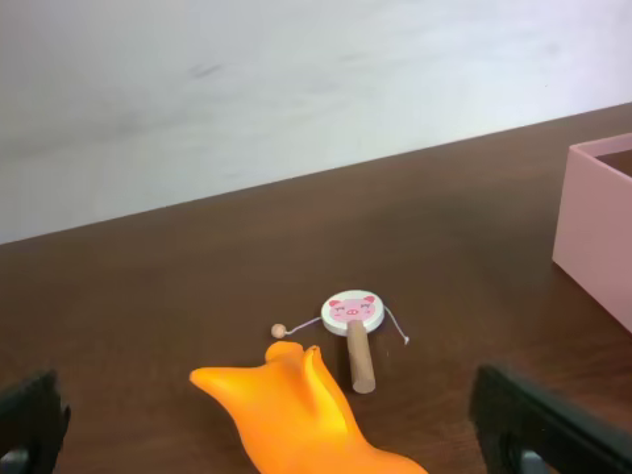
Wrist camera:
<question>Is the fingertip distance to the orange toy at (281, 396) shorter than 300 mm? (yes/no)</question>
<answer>yes</answer>
